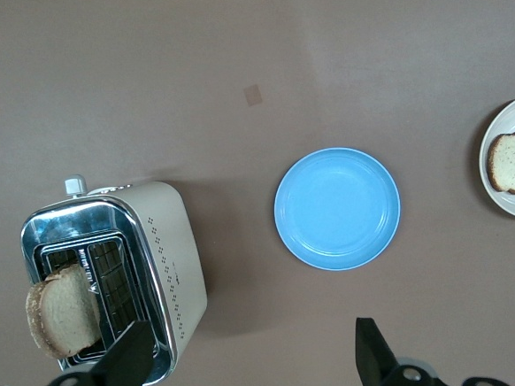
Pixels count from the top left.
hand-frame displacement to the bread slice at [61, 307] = Left 23.7 cm, down 8.5 cm, forward 21.7 cm.
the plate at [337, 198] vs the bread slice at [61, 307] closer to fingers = The bread slice.
